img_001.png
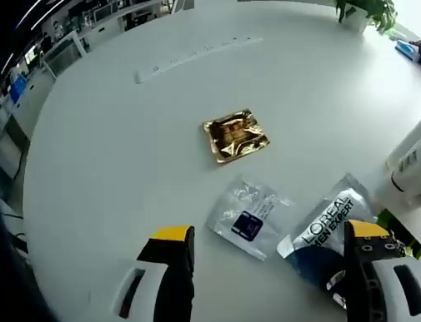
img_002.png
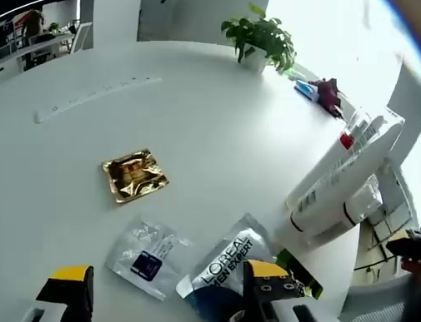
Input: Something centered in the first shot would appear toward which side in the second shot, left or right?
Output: Left
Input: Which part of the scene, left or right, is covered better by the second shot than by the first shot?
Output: Right
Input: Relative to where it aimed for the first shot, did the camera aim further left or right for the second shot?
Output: Right
